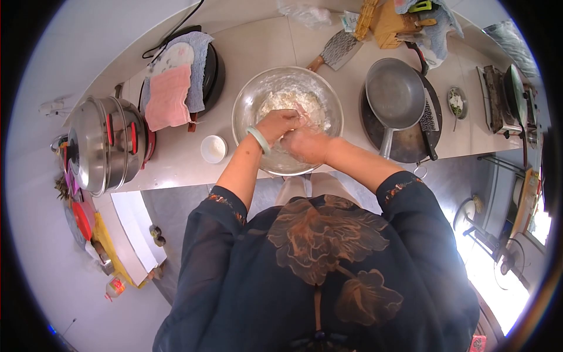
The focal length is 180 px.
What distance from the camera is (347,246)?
20.5 cm

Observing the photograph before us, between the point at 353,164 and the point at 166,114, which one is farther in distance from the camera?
the point at 166,114

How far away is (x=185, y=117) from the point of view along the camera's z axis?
1.388ft

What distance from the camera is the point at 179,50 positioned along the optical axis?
0.393 meters

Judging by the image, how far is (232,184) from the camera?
1.059 feet

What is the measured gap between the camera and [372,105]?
46.0 cm

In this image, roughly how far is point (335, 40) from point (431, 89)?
0.377 m

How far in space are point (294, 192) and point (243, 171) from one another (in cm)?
47.8

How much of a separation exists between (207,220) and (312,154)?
0.241 meters

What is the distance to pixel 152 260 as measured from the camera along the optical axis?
1.222 meters

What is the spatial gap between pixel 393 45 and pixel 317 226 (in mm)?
616

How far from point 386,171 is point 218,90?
20.17 inches

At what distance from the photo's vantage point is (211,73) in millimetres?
428

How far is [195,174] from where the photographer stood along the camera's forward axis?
0.632 m

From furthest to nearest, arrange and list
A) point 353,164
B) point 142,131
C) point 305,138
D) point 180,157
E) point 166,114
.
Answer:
point 180,157 > point 142,131 > point 166,114 > point 305,138 > point 353,164

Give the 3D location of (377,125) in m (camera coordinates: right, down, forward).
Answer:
(0.293, -0.140, 0.471)

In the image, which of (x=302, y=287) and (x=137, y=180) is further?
(x=137, y=180)

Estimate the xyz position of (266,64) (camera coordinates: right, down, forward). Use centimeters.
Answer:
(-4.4, -35.4, 51.8)

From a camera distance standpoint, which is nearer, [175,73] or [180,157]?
[175,73]

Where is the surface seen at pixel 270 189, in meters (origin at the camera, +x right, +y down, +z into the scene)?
(-0.070, 0.124, 1.295)

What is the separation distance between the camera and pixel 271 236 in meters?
0.235

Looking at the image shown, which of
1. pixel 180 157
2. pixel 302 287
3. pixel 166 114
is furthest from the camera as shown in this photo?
pixel 180 157

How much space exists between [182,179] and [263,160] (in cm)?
35.5
